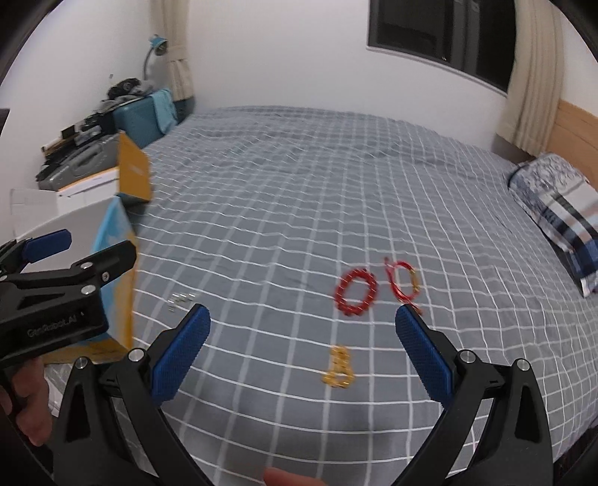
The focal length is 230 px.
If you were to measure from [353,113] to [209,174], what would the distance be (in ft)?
2.48

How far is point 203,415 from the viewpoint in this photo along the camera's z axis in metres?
0.18

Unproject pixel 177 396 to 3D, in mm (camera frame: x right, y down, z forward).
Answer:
(-147, 175, 191)

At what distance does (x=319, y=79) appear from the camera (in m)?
0.91

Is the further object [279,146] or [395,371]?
[279,146]

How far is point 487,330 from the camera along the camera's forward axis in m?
0.26

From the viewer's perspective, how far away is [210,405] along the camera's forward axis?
0.19 meters

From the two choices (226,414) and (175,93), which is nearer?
(226,414)

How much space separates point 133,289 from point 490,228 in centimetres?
80.1

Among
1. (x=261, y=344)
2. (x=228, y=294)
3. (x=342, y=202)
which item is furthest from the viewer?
(x=342, y=202)

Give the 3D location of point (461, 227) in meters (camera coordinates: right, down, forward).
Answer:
(0.381, -0.039, 0.469)

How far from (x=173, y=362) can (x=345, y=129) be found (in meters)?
0.98

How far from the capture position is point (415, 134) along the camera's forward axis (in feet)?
2.84

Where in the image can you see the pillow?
(560,209)

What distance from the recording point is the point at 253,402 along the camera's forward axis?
0.668ft

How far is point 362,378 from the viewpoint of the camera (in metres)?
0.23

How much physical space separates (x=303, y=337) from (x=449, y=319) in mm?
220

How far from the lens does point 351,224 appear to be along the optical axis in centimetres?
44.3
